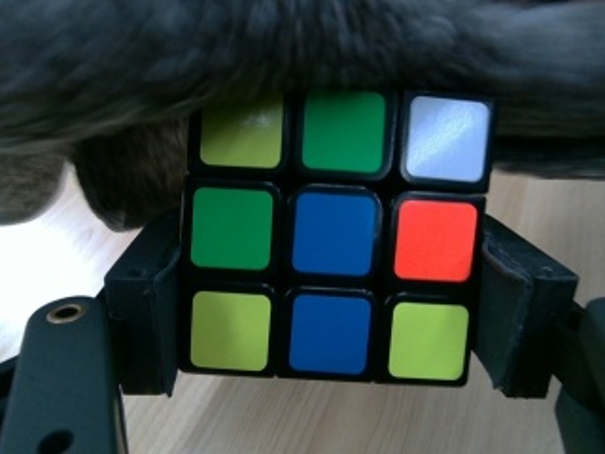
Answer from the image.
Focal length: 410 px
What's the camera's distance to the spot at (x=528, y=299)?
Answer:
7.0 cm
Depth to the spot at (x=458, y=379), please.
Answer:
8.4 cm
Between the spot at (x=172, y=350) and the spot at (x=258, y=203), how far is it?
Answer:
3.3 cm
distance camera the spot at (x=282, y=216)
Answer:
8.1 cm
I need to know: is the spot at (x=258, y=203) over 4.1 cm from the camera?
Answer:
yes
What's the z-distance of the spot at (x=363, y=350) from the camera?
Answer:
8.2 cm
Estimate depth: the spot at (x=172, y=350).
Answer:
7.9 cm
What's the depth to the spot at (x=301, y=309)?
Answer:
8.1 cm
